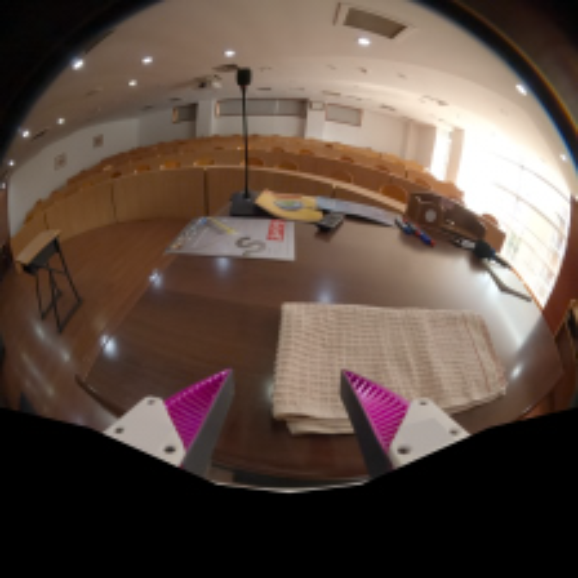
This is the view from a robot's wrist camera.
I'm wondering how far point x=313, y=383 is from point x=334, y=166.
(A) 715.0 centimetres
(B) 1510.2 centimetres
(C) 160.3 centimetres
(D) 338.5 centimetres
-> D
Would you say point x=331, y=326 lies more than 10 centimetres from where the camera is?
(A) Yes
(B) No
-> A
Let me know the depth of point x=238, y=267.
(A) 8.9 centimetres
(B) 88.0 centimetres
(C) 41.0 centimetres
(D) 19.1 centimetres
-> C
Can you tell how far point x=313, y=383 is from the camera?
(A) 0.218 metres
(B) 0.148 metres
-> A
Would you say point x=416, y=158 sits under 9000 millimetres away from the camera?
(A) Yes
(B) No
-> A
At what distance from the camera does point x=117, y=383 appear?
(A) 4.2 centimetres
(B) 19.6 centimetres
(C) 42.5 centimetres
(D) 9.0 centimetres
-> B
